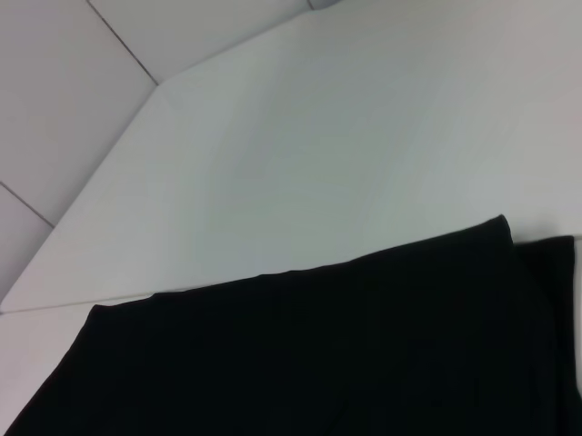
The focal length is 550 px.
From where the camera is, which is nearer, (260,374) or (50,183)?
(260,374)

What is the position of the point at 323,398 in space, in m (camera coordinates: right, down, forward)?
(0.019, 0.126, 0.391)

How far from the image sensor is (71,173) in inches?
40.43

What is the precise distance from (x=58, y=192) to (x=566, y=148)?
2.824 feet

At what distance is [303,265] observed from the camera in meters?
0.508

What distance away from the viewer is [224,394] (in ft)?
1.466

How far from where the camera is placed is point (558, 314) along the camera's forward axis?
0.338 meters

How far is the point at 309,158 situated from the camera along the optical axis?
635 millimetres

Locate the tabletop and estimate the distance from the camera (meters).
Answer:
(364, 154), 0.578 meters

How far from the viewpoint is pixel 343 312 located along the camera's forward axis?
43.5 centimetres

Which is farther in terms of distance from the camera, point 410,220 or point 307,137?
point 307,137

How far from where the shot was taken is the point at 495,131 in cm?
48.7

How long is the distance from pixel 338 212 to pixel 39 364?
0.413 metres

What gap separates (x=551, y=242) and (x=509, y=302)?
0.053 metres

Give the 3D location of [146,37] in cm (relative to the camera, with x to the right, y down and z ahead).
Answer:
(-29.7, -36.2, 110.3)

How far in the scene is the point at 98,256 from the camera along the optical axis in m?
0.782

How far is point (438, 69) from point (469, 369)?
37.4 cm

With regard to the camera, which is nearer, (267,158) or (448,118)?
(448,118)
